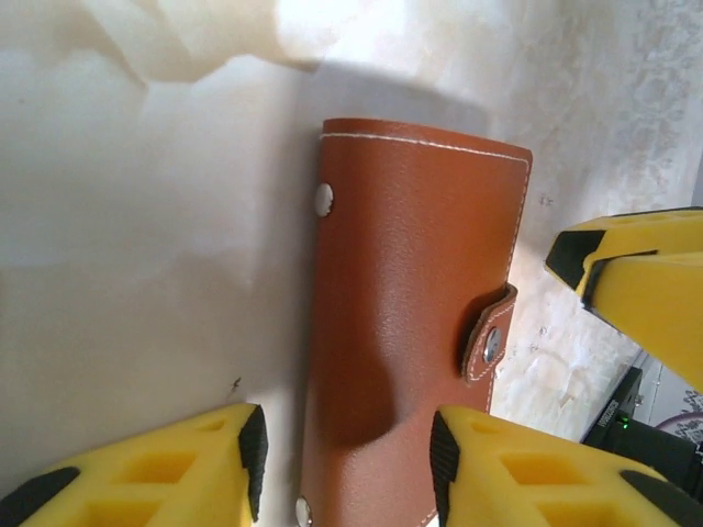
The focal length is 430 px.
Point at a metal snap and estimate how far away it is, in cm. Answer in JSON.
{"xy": [491, 348], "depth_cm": 11.7}
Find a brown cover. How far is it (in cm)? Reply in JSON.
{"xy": [419, 231], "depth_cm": 8.8}
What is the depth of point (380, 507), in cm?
10.2
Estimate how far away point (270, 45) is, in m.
0.079
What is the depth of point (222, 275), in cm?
8.2
